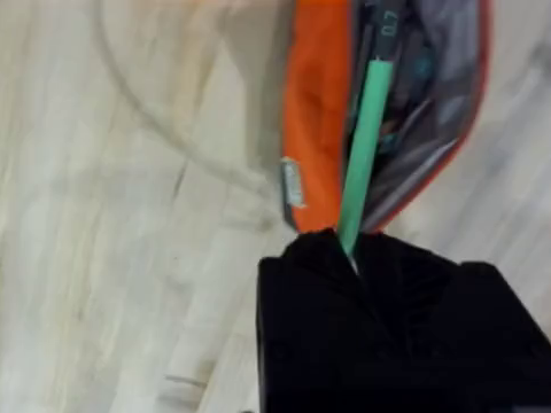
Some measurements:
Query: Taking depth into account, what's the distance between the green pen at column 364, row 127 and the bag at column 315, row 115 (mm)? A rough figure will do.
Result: 69 mm
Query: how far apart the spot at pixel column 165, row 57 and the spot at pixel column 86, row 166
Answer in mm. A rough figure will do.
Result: 115 mm
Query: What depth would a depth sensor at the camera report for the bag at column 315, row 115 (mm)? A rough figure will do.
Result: 256 mm
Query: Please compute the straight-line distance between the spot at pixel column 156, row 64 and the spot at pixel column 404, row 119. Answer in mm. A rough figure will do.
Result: 189 mm
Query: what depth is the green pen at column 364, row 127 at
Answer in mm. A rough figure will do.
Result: 192 mm
